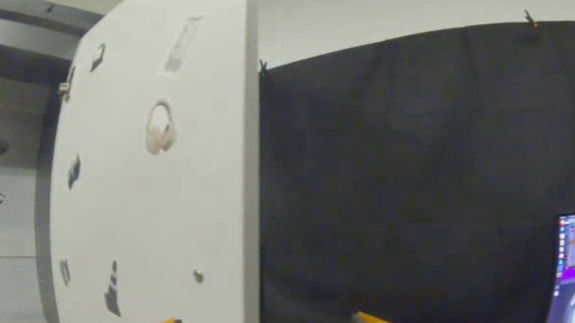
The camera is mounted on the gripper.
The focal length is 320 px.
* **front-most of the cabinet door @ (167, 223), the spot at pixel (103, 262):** The cabinet door @ (167, 223).
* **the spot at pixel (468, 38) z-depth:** 1026 mm.
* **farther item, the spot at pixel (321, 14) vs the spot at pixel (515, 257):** The spot at pixel (321, 14).
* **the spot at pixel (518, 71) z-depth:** 885 mm.
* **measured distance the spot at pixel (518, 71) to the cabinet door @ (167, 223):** 1214 mm.
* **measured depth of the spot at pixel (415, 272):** 907 mm.
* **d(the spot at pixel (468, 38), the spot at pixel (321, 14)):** 840 mm.
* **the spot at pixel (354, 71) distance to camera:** 1262 mm.
